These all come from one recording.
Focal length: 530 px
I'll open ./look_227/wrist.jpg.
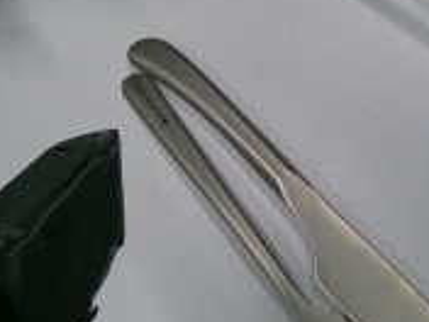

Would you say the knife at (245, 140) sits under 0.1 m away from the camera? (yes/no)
no
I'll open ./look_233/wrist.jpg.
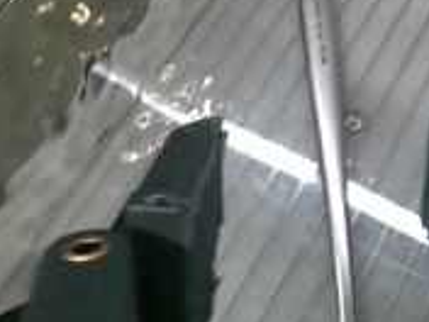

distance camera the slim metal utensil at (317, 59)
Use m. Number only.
0.190
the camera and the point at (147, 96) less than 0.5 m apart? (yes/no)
yes
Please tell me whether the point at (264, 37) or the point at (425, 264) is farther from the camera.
point at (264, 37)
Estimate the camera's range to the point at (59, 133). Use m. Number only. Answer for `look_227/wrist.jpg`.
0.229
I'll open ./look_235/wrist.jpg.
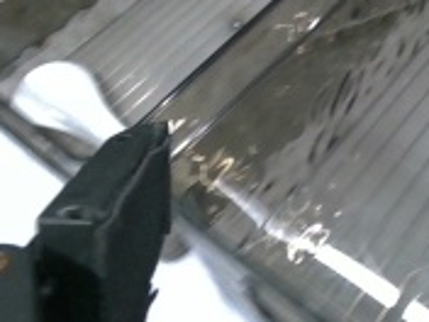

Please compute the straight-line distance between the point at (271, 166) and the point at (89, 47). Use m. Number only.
0.166
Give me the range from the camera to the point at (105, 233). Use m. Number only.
0.070
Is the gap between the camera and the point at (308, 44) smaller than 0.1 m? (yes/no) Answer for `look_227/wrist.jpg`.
no
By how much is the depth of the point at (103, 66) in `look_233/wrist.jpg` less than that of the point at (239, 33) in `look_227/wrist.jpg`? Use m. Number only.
0.063
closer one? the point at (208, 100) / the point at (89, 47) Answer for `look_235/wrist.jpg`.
point at (208, 100)
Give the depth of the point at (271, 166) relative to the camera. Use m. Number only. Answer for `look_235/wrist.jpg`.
0.205
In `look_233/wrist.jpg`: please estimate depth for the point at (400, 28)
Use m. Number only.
0.188
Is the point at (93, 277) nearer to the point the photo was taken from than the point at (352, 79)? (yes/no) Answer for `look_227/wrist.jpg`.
yes
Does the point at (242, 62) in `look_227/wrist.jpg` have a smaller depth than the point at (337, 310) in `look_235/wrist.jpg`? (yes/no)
no
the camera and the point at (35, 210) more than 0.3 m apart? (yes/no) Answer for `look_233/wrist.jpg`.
no
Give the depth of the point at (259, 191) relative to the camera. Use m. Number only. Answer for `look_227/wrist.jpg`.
0.189
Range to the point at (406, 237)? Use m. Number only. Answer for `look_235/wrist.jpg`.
0.204
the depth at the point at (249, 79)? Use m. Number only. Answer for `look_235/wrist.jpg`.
0.197
